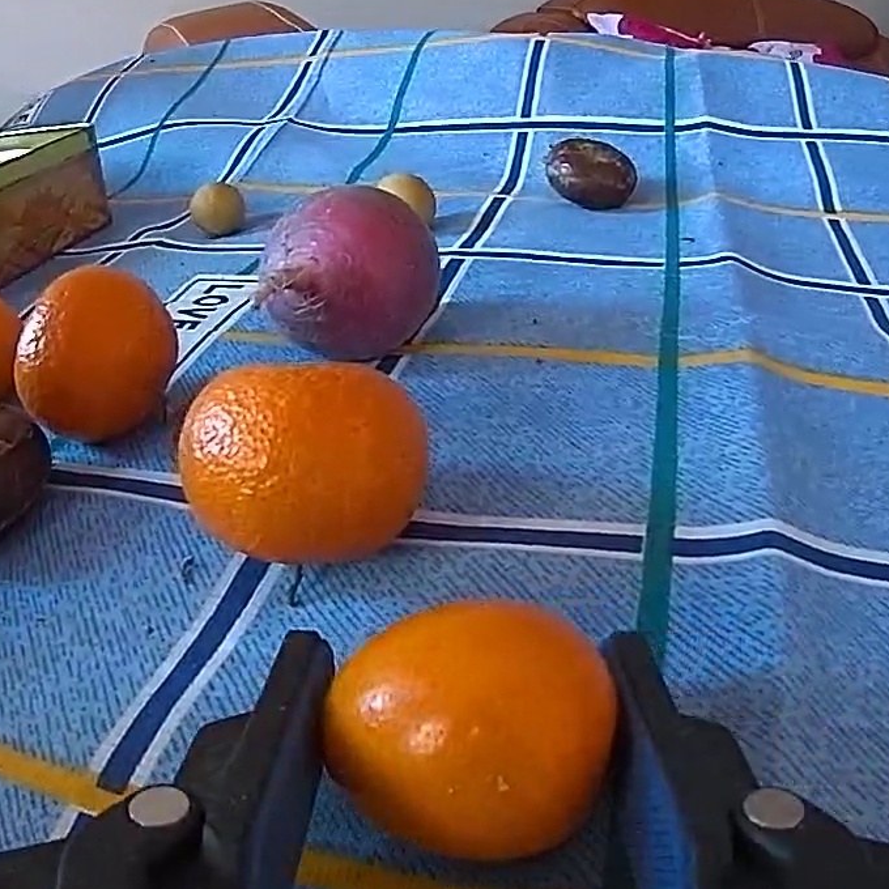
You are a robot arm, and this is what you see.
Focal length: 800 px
<question>To push the purple fruit at (x=351, y=268) toward the dark fruit at (x=582, y=169), should I put my hand on the left or right side of the purple fruit at (x=351, y=268), as seen from the camera?</question>
<answer>left</answer>
<question>If the purple fruit at (x=351, y=268) rolls and bumps the dark fruit at (x=582, y=169), does the dark fruit at (x=582, y=169) get pushed left or right as the camera sees it?</question>
<answer>right</answer>
